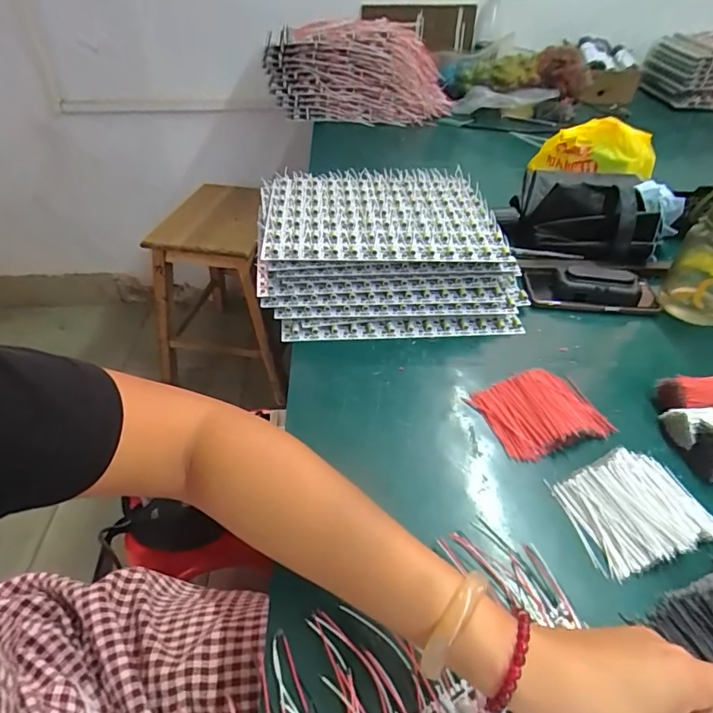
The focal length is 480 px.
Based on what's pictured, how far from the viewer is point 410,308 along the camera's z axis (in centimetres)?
56.7

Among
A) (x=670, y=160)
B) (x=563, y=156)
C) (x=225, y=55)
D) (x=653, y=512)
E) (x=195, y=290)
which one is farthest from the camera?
(x=195, y=290)

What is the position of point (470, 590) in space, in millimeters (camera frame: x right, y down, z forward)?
(62, 126, 259)

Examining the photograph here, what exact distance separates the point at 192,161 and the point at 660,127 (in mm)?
1207

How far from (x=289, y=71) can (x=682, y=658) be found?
121.5cm

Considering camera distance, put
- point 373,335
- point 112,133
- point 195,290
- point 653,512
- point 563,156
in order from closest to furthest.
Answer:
point 653,512
point 373,335
point 563,156
point 112,133
point 195,290

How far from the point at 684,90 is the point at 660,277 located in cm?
74.4

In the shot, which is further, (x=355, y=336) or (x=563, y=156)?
(x=563, y=156)

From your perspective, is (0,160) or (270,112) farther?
(0,160)

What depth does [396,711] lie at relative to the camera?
0.961 feet

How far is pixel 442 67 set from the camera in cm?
118.8

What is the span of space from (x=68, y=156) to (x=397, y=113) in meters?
1.003

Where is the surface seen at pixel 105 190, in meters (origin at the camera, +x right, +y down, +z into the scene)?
(-0.782, -0.517, 1.493)

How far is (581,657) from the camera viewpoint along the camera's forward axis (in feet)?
0.778

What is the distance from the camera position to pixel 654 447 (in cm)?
45.5

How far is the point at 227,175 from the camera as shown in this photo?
1.346 meters

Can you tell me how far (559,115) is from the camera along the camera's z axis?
1.099 metres

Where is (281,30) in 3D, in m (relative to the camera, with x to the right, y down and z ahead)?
(-0.177, -0.770, 1.131)

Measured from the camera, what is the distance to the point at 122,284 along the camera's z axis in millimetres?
1699

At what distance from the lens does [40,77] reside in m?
1.293

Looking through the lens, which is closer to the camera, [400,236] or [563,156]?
[400,236]

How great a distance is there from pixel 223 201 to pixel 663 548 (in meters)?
1.287

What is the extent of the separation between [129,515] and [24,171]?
128.5cm
